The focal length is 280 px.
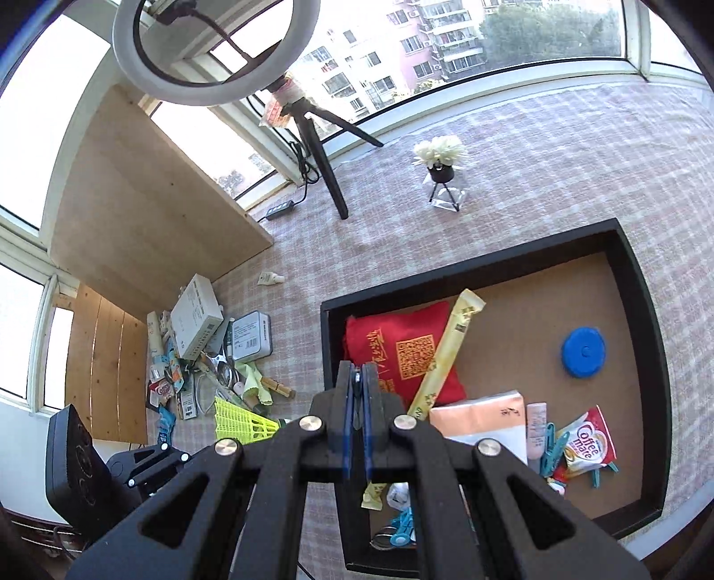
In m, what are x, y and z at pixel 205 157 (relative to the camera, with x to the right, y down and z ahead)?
(-0.304, -0.279, 0.436)

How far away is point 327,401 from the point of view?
0.094 meters

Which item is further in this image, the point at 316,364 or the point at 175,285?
the point at 175,285

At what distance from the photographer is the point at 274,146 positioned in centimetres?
40.5

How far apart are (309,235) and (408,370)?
0.277 m

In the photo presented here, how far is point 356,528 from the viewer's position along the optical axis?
0.221m

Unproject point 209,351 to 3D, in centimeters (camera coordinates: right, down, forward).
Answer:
(-26.5, 9.6, 43.3)

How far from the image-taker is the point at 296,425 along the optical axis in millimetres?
77

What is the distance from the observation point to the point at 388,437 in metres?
0.076

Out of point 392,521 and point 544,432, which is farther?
point 392,521

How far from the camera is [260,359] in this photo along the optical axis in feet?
1.295

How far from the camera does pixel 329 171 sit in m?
0.354

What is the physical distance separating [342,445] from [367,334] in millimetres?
202

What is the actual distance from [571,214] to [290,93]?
370 millimetres

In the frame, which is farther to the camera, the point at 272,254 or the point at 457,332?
the point at 272,254

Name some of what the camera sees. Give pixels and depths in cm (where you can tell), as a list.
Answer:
- shuttlecock (241, 422)
- tray (469, 263): 24.5 cm

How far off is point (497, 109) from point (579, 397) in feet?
1.437

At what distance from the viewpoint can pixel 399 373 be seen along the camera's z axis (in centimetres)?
24.5
